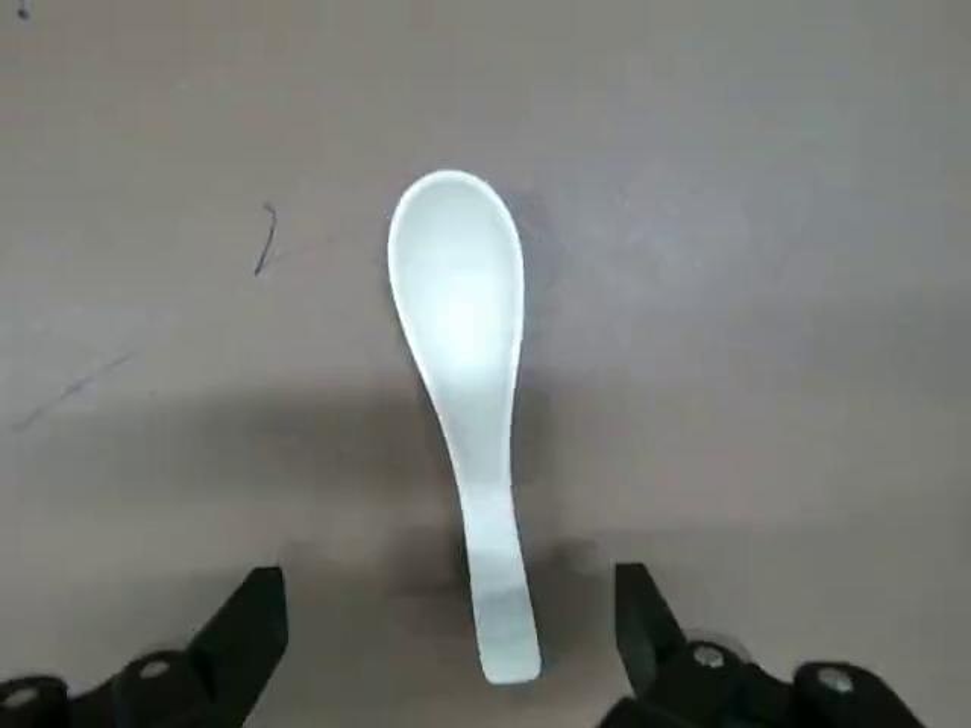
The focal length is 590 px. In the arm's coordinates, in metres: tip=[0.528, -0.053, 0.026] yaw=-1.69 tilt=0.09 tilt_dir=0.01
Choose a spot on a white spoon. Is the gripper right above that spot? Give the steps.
White spoon: pixel (452, 238)
Going straight down, the gripper lands at: (459, 548)
Error right in the image ≈ 0.000 m
Error up in the image ≈ 0.089 m
Image right, in the arm's axes = (cos(yaw), sin(yaw)) = (cos(-1.69), sin(-1.69)) = (-0.119, -0.993)
Image up, in the arm's axes = (-sin(yaw), cos(yaw)) = (0.993, -0.119)
Move = error right × image right + error up × image up = 0.000 × (-0.119, -0.993) + 0.089 × (0.993, -0.119) = (0.088, -0.011) m
Goal = tip + move = (0.528, -0.053) + (0.088, -0.011) = (0.616, -0.064) m
Distance to move = √(0.088² + (-0.011)²) = 0.089 m
Lined up (within 0.02 m)? 0.089 ≥ 0.02, so no
